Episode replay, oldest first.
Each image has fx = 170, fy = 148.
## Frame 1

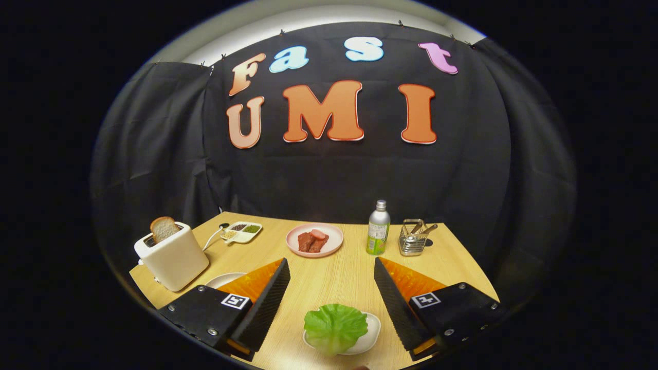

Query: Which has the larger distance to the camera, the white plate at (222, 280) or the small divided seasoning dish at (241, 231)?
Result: the small divided seasoning dish
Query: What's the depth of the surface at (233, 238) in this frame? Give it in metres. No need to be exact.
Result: 0.55 metres
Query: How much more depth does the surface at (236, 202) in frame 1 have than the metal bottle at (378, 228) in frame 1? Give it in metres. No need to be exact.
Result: 0.59 metres
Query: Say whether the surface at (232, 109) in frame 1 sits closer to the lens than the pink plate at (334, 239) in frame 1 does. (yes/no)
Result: no
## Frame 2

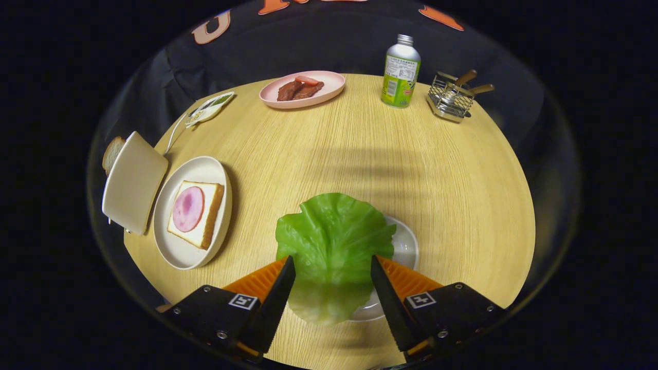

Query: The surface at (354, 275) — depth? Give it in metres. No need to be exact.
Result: 0.13 metres
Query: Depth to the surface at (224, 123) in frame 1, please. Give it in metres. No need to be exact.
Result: 0.85 metres
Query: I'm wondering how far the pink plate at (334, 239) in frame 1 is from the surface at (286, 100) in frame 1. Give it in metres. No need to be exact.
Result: 0.76 metres
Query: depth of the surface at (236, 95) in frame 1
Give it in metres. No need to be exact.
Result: 0.76 metres
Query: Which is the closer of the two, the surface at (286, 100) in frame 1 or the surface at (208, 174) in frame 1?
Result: the surface at (286, 100) in frame 1
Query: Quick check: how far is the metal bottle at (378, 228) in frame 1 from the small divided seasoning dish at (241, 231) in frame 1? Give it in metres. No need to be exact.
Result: 0.54 metres
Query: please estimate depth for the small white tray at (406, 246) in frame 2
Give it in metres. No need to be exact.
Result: 0.17 metres
